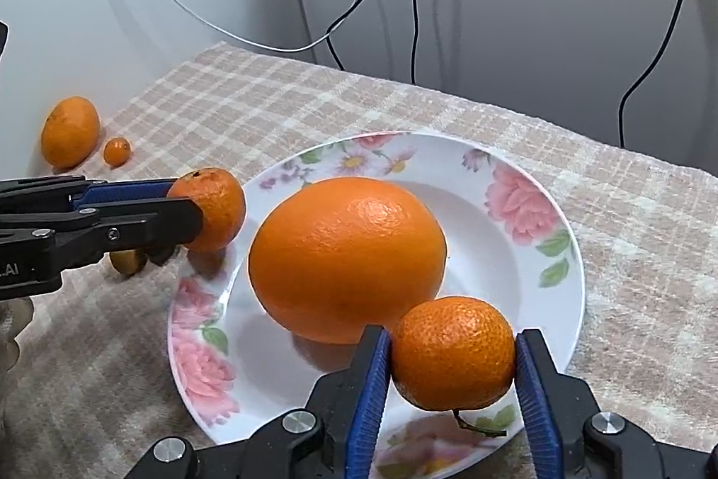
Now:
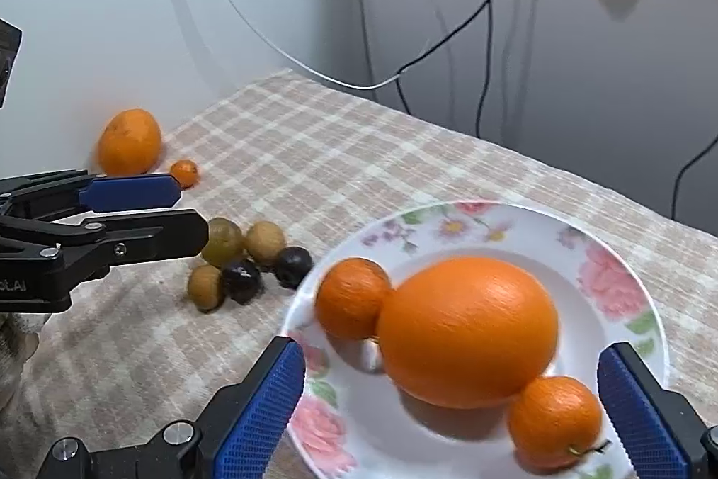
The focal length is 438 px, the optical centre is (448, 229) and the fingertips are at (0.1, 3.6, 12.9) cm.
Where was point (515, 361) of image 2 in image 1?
[393, 286]
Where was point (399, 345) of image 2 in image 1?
[268, 277]
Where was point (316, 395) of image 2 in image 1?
[206, 340]
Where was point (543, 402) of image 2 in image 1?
[420, 330]
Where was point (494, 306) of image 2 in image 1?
[365, 227]
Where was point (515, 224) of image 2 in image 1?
[417, 153]
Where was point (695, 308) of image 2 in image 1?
[632, 232]
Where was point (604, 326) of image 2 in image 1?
[514, 250]
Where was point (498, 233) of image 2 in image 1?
[399, 163]
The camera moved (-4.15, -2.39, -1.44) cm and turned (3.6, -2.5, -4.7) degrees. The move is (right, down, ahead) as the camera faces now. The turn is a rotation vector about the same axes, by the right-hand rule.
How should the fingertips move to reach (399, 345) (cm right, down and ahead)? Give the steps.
Match in image 1: (268, 277)
Lens distortion: too large to triangulate
Depth ≈ 16.4 cm
Right of the camera ≈ -1.9 cm
Down from the camera ≈ 4.5 cm
From the fingertips = (right, down, depth) − fingertips = (-1.9, 4.5, 16.4) − (0.1, 3.6, 12.9) = (-2.0, 0.9, 3.5) cm
Is that point where the fingertips would close? no
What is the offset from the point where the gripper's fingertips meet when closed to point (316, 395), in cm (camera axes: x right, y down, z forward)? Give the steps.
Match in image 1: (206, 340)
Lens distortion: too large to triangulate
Depth ≈ 17.7 cm
Right of the camera ≈ -5.8 cm
Down from the camera ≈ 7.3 cm
From the fingertips = (right, down, depth) − fingertips = (-5.8, 7.3, 17.7) − (0.1, 3.6, 12.9) = (-5.9, 3.7, 4.8) cm
Is that point where the fingertips would close? no
